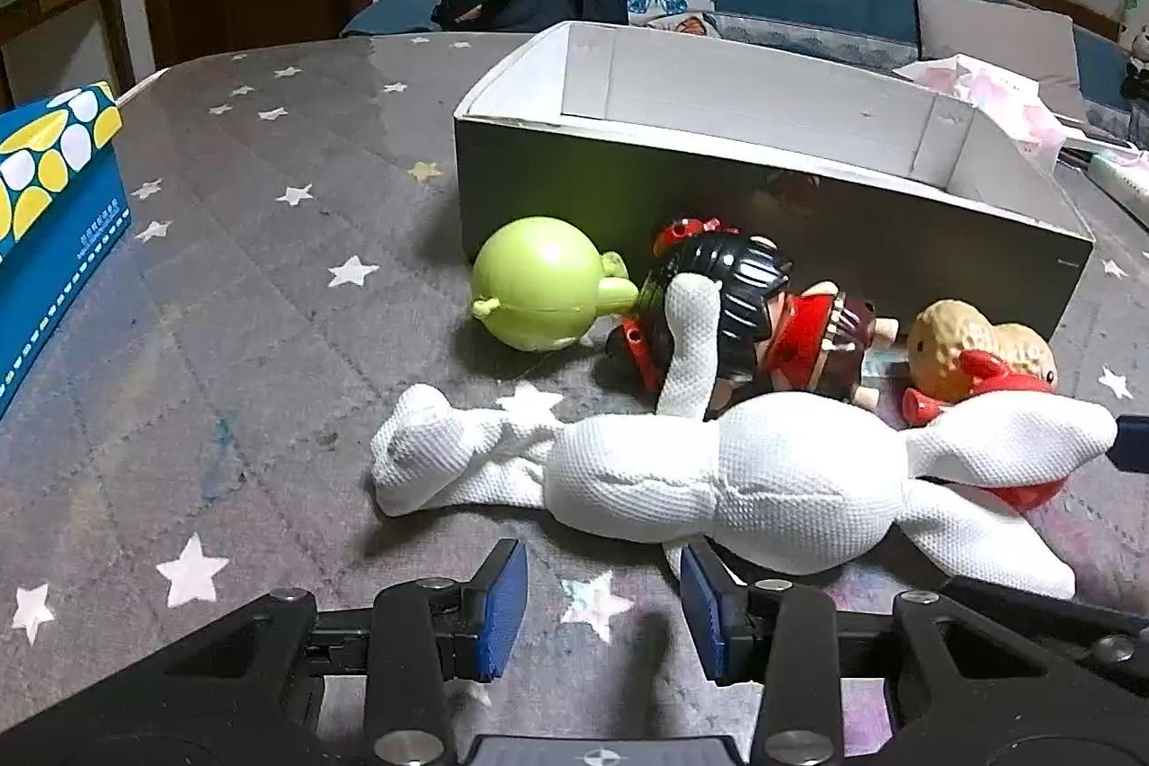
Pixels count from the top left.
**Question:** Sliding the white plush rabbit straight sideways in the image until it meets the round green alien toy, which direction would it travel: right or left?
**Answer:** Left

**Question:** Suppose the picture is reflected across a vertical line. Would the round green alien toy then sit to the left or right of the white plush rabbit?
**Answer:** Right

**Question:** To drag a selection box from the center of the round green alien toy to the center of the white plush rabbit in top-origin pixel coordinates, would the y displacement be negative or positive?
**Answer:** Positive

